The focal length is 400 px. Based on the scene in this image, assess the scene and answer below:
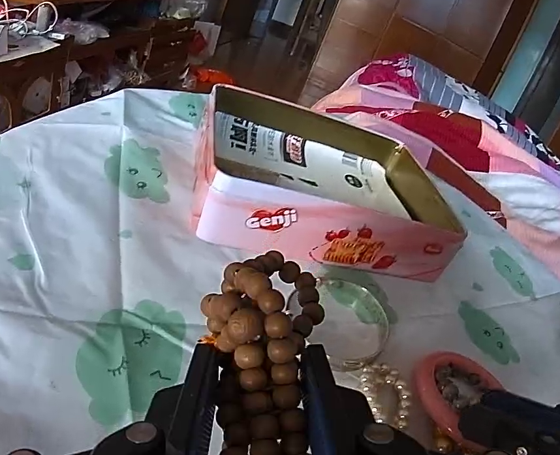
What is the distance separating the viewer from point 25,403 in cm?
12.0

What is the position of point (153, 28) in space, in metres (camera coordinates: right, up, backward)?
(-0.532, 0.874, -1.532)

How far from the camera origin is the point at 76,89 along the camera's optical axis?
4.342ft

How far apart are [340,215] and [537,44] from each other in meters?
3.996

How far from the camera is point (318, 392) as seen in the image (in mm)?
90

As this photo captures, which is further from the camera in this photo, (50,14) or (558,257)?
(50,14)

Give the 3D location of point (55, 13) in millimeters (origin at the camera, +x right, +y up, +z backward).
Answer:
(-646, 646, -925)

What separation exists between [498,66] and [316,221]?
2.935m

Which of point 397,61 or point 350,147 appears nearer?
point 350,147

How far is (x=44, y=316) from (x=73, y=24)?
136.3cm

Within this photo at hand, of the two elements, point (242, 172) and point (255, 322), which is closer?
point (255, 322)

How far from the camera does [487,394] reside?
177 millimetres

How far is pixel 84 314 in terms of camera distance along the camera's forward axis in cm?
16.5

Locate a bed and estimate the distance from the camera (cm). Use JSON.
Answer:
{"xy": [546, 195], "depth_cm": 72.1}

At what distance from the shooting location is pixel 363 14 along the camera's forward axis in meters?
2.712

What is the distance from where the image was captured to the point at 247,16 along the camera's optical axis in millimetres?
3401

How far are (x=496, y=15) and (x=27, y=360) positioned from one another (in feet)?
10.832

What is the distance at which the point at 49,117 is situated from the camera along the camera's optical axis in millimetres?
276
